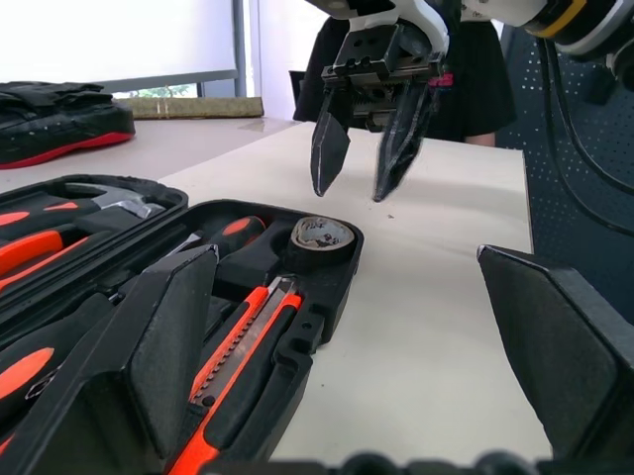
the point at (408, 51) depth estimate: 223 millimetres
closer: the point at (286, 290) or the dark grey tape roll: The point at (286, 290)
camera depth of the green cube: Not visible
